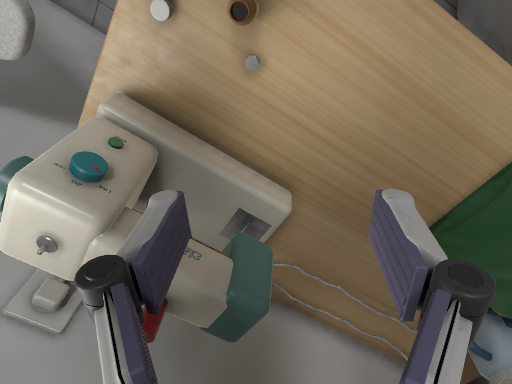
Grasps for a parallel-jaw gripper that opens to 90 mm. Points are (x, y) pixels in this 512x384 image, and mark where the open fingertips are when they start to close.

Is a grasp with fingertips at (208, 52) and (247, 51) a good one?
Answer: No

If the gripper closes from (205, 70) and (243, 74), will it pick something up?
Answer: No

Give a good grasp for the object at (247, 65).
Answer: [[239, 55], [265, 68]]

